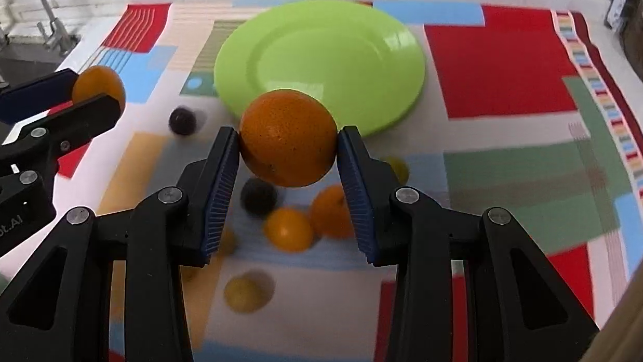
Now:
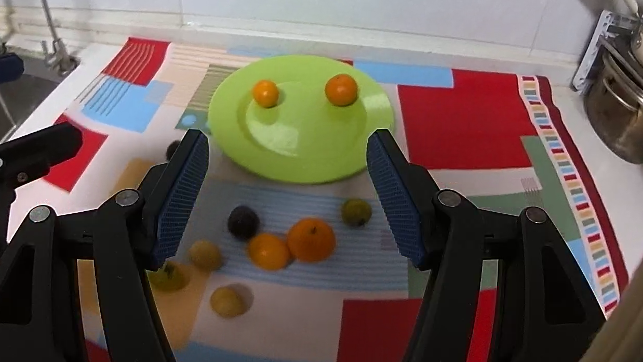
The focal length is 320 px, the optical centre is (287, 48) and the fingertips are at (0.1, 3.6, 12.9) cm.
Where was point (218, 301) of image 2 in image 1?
[233, 292]
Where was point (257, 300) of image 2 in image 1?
[280, 288]
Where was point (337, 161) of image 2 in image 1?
[367, 113]
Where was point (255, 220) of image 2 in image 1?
[272, 192]
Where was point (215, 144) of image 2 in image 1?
[224, 107]
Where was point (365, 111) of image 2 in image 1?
[391, 55]
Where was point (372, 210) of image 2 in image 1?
[409, 170]
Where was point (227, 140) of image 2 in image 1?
[237, 101]
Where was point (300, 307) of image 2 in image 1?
[331, 294]
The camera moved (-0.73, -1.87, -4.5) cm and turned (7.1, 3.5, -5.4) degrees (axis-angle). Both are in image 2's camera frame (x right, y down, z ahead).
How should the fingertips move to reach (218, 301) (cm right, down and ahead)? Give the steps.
In image 1: (233, 292)
Lens distortion: too large to triangulate
Estimated depth ≈ 17.7 cm
Right of the camera ≈ -5.1 cm
Down from the camera ≈ 18.5 cm
Offset = (right, down, depth) − fingertips = (-5.1, 18.5, 17.7) − (0.1, 3.6, 12.9) = (-5.2, 14.9, 4.8) cm
Is that point where the fingertips would close? no
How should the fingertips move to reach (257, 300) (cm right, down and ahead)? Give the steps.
In image 1: (280, 288)
Lens distortion: too large to triangulate
Estimated depth ≈ 19.5 cm
Right of the camera ≈ -2.4 cm
Down from the camera ≈ 19.8 cm
Offset = (right, down, depth) − fingertips = (-2.4, 19.8, 19.5) − (0.1, 3.6, 12.9) = (-2.5, 16.2, 6.6) cm
Is that point where the fingertips would close? no
